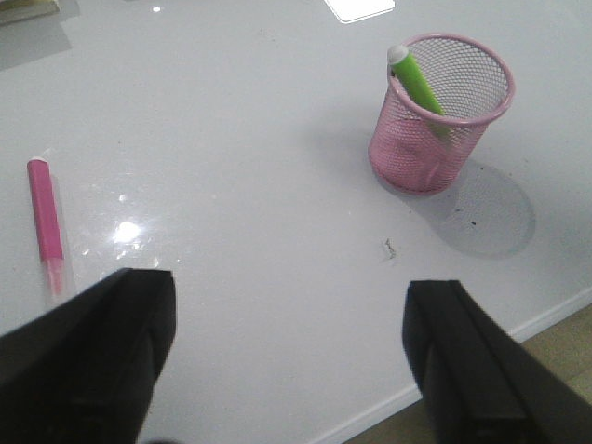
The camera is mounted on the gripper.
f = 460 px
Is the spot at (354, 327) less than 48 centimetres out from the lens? yes
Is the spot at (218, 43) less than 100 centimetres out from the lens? yes
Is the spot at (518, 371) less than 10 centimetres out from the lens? yes
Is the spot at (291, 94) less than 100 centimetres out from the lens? yes
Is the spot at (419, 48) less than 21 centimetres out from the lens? no
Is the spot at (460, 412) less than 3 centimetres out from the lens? no
